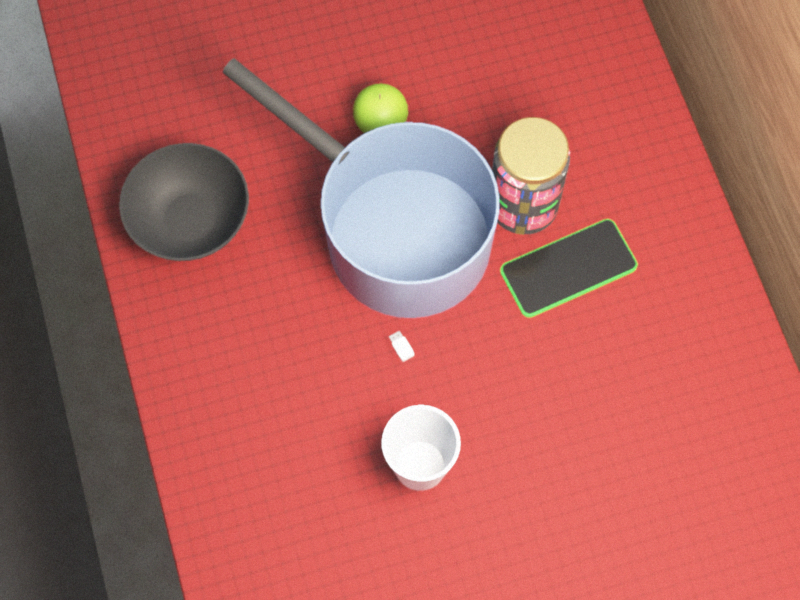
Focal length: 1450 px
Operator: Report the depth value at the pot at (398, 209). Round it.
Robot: 1.7 m
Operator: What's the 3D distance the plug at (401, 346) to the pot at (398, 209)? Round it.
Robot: 0.2 m
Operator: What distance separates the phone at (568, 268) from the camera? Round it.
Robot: 1.7 m
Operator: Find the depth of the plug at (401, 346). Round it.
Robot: 1.7 m
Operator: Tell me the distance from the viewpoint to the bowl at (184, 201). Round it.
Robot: 1.7 m
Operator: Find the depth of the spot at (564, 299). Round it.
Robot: 1.7 m
